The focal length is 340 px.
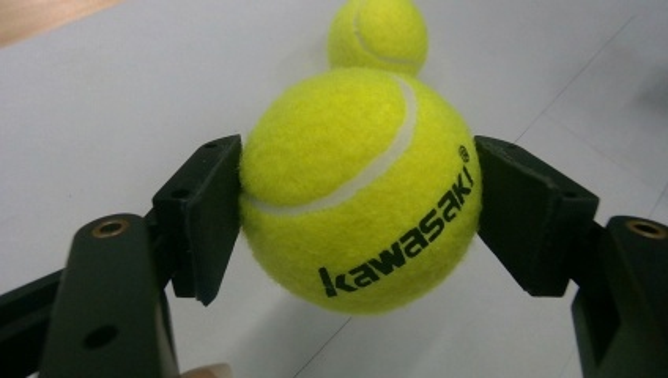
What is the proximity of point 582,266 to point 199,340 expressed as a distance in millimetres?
158

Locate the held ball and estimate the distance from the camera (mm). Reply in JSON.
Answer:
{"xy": [378, 32], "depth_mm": 196}

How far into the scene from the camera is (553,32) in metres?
0.31

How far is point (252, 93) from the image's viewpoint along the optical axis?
0.24 meters

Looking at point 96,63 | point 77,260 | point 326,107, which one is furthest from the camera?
point 96,63

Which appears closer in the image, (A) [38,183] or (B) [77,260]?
(B) [77,260]

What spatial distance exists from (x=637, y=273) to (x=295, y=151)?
73mm

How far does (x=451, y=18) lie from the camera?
30.3cm

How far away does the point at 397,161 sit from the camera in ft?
0.26

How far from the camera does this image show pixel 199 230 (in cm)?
7.8

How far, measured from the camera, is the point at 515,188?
0.292 feet

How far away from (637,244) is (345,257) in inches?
2.34

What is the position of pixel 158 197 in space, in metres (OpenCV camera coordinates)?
(-0.039, 0.002, 0.076)

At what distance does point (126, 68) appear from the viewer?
0.24 m

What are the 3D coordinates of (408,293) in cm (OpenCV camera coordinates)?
(1.9, 2.7, 8.9)

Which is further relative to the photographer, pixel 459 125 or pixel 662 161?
pixel 662 161

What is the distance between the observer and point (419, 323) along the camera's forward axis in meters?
0.17

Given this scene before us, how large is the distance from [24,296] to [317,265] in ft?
0.19
